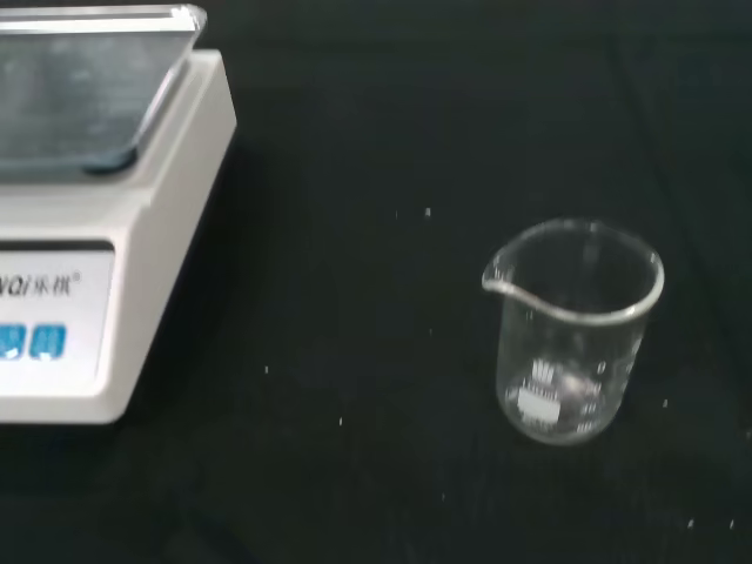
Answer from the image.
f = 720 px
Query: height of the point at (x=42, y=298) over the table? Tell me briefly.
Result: It's 4.8 cm up.
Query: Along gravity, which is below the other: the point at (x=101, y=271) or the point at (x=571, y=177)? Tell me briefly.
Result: The point at (x=571, y=177) is lower.
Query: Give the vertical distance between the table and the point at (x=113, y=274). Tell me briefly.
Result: Its height is 5.2 cm.
